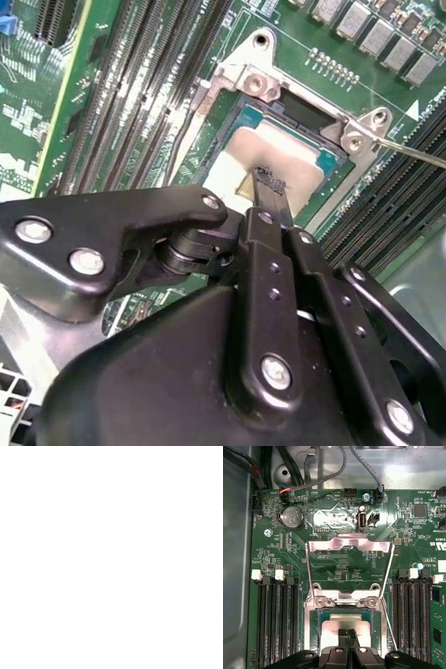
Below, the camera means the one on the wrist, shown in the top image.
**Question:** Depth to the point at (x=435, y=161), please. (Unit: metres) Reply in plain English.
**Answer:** Along the camera's viewing axis, the point at (x=435, y=161) is 0.116 m out.

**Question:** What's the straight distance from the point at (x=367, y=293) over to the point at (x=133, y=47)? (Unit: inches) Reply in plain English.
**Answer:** distance from the point at (x=367, y=293) to the point at (x=133, y=47) is roughly 4.6 in

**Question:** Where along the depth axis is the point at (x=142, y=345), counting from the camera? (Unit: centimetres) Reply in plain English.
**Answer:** From the lens, the point at (x=142, y=345) is about 6.4 cm away.

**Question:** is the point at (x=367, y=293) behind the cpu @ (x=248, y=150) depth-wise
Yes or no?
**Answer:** no

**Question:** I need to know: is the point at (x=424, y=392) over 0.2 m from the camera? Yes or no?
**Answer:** no

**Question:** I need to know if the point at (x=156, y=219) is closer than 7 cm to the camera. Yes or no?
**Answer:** no

